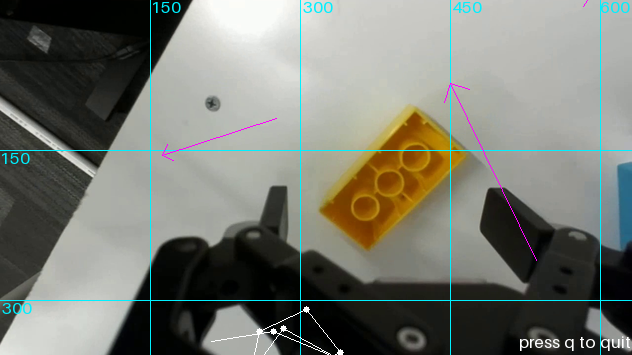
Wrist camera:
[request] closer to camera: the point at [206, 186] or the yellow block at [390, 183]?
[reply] the yellow block at [390, 183]
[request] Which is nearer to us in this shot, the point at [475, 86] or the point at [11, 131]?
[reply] the point at [475, 86]
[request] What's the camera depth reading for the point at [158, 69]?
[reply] 185 millimetres
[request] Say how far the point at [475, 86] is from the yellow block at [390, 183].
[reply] 61 millimetres
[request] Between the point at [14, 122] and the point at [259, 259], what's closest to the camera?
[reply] the point at [259, 259]
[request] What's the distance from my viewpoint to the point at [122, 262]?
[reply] 221 millimetres
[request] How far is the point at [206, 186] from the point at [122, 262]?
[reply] 77 millimetres
